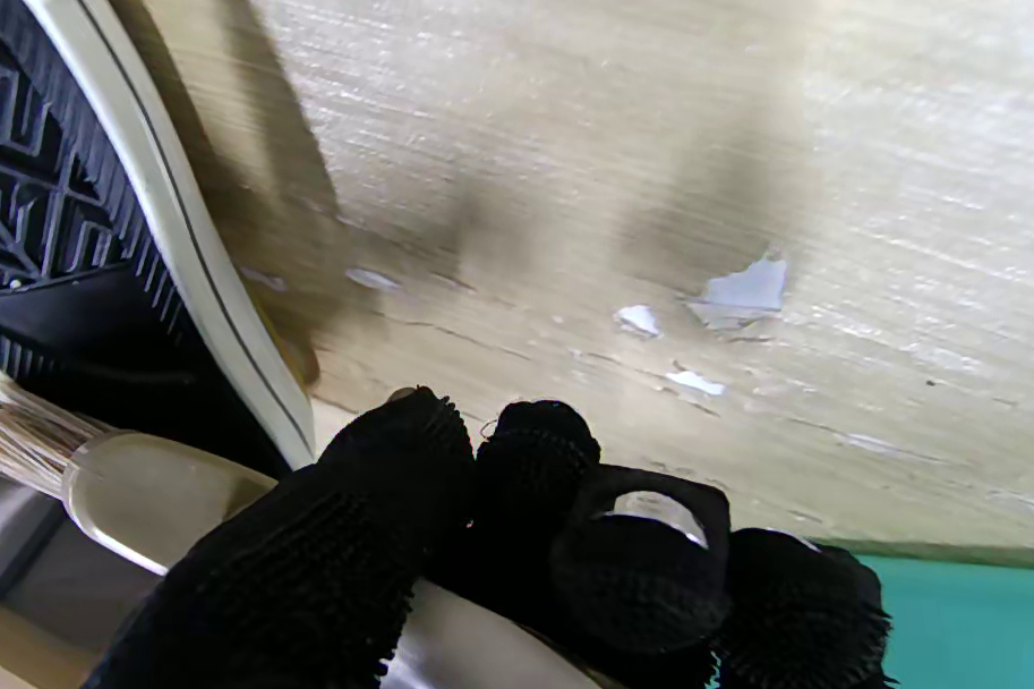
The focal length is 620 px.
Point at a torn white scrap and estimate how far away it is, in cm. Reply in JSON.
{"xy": [741, 298], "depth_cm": 12.2}
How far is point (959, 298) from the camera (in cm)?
10.3
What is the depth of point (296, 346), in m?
0.228
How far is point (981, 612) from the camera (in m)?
0.147
